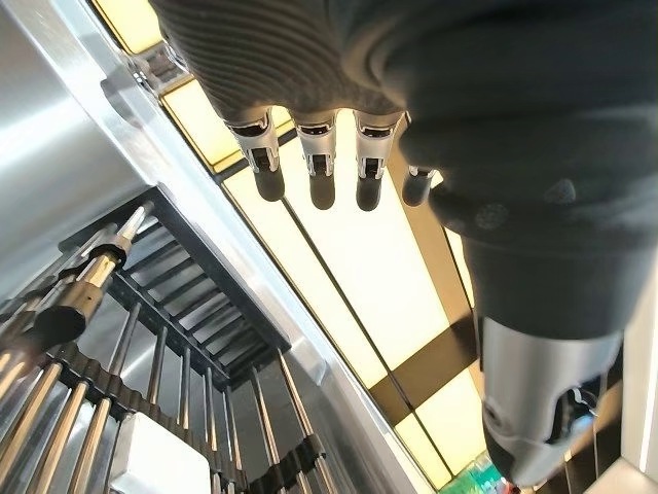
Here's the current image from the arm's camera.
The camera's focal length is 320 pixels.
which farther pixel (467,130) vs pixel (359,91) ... pixel (359,91)
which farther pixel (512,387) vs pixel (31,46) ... pixel (31,46)
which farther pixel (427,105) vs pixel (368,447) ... pixel (368,447)
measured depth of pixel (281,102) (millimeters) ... 83
